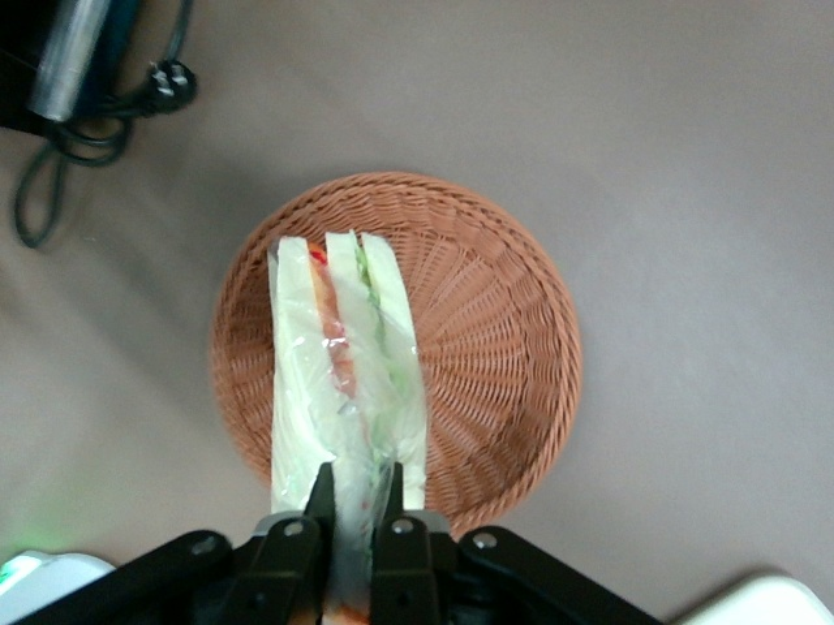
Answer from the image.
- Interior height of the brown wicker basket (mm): 43 millimeters
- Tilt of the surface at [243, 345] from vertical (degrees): 32 degrees
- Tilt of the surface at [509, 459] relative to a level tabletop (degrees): 58 degrees
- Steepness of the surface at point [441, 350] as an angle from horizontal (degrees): 5 degrees
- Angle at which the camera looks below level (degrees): 78 degrees
